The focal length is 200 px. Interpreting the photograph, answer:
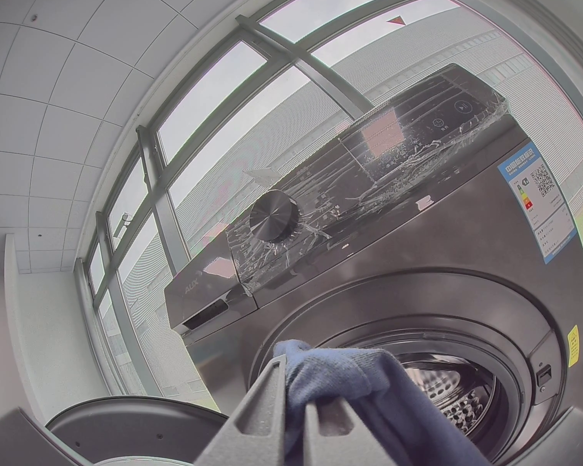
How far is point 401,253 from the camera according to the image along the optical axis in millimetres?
174

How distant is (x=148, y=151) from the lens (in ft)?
5.438

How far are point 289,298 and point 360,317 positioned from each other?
0.082 meters

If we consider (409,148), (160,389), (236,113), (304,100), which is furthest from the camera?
(160,389)

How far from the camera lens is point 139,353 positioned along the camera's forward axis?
173.8 cm

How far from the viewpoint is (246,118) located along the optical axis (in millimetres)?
1276

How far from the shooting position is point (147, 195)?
1.639m

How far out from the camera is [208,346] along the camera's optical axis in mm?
280

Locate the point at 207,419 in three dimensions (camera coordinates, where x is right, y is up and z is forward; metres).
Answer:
(-0.119, -0.257, 0.194)

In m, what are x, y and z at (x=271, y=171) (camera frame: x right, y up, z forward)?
(-0.117, 0.364, 1.157)

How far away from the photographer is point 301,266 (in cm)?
21.3

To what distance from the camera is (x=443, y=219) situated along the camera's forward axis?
0.158m

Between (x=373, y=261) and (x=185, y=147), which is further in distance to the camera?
(x=185, y=147)

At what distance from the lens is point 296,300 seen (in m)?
0.218

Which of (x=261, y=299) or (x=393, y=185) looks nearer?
(x=393, y=185)

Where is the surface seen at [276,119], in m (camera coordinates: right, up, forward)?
(-0.093, 0.713, 1.173)

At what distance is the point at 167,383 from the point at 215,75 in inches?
118.34

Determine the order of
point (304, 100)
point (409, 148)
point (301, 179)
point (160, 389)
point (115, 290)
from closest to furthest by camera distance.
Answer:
point (409, 148)
point (301, 179)
point (304, 100)
point (160, 389)
point (115, 290)

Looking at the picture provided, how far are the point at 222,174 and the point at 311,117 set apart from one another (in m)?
0.688

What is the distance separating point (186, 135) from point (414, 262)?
6.274ft

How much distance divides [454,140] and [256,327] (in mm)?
306

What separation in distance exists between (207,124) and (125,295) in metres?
2.205

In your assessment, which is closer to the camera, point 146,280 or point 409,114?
point 409,114
